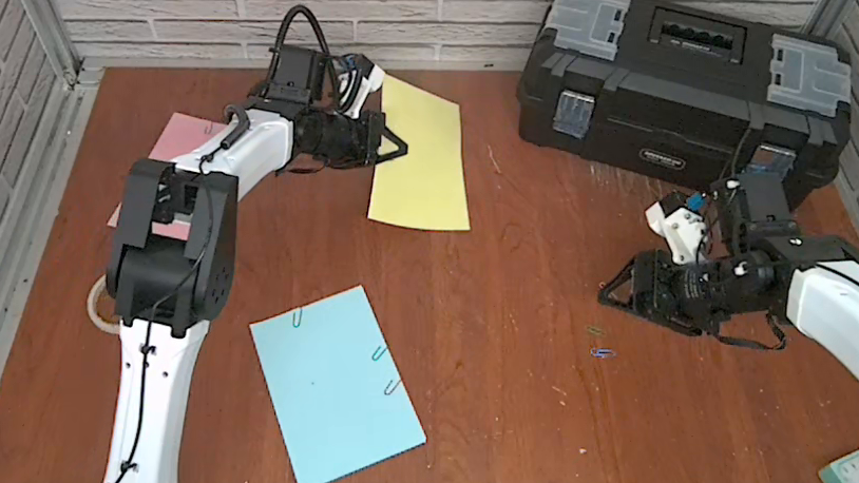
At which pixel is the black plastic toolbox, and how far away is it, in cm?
(587, 37), 102.5 cm
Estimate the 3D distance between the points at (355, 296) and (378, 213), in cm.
11.0
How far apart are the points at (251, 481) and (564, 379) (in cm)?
37.6
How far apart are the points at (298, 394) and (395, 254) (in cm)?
22.0
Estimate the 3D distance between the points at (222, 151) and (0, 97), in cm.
53.6
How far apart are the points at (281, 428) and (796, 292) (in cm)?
55.9
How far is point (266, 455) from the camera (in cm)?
85.2
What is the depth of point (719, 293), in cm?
73.7
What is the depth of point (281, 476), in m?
0.838
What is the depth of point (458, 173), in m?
1.096
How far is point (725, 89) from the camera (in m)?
0.974
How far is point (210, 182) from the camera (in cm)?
64.3
